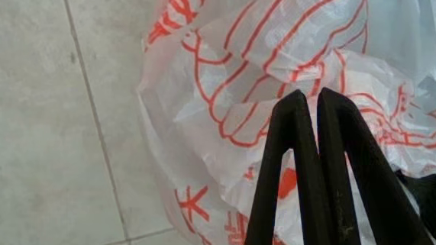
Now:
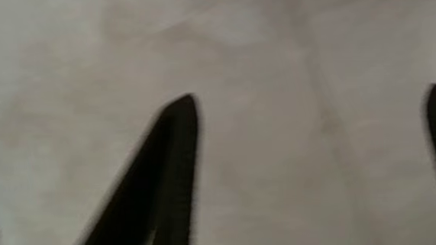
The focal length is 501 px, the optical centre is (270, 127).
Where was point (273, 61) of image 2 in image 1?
out of view
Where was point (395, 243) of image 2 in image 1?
out of view
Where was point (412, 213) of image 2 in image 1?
out of view
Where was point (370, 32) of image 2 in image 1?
out of view
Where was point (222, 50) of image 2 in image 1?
out of view
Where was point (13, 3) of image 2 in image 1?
out of view
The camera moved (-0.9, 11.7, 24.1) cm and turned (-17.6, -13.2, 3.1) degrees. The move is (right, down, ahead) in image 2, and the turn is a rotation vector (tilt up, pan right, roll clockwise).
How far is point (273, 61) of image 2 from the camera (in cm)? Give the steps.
In image 1: out of view, so can't triangulate
Estimated depth ~ 35.3 cm
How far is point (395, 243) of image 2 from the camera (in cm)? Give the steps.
In image 1: out of view, so can't triangulate
Estimated depth ~ 41.3 cm
